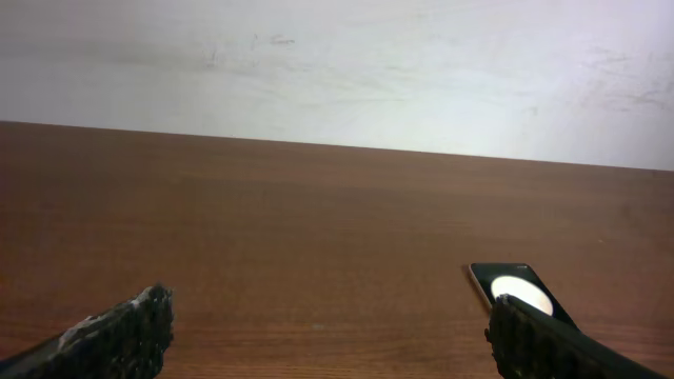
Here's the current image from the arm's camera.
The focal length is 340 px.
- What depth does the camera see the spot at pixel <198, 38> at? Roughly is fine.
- 53 cm
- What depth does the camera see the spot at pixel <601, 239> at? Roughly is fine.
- 45 cm
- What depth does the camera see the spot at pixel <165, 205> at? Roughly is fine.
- 42 cm
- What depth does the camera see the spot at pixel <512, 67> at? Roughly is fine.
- 57 cm
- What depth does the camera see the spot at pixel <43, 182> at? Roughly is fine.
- 43 cm
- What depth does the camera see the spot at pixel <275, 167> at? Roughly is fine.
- 53 cm
